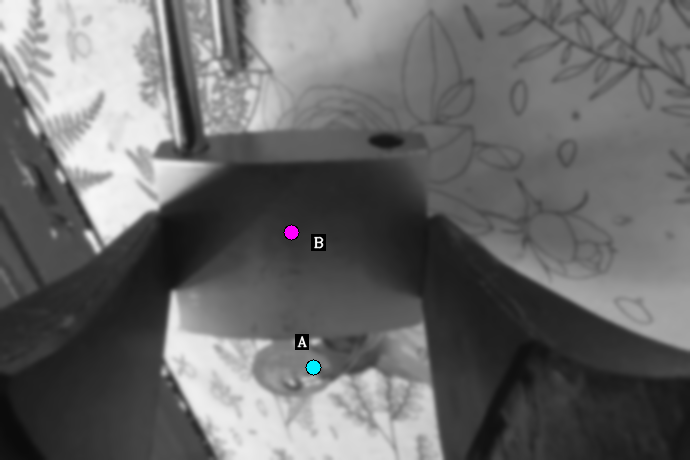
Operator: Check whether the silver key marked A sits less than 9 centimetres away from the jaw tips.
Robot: yes
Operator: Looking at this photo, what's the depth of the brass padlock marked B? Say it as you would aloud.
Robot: thirteen centimetres
